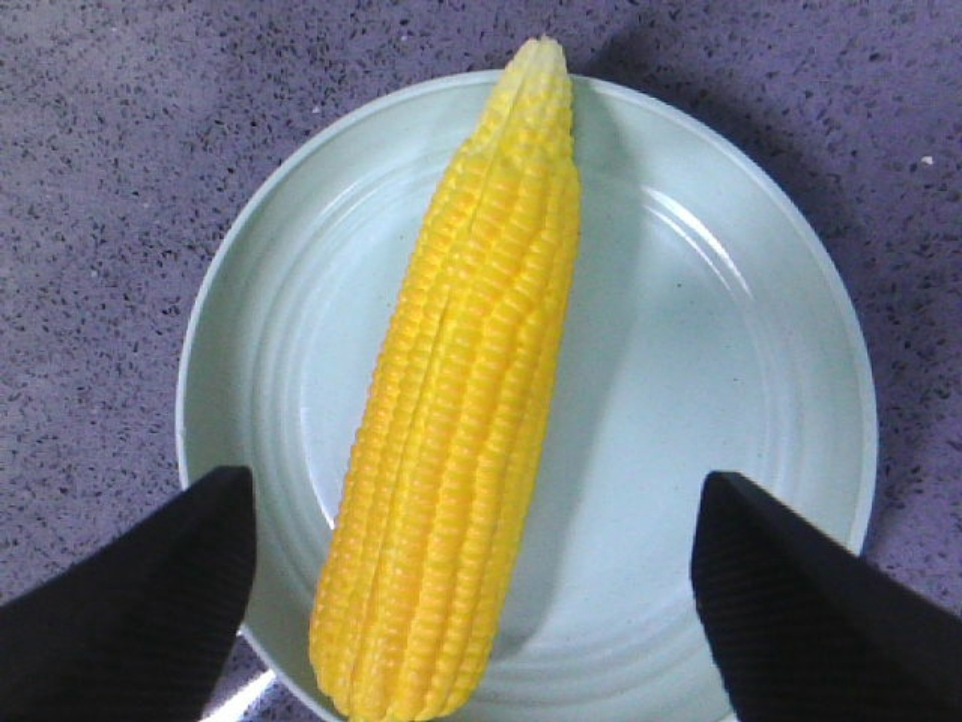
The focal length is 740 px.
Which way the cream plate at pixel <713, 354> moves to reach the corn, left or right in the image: left.
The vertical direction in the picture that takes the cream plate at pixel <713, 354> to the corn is down.
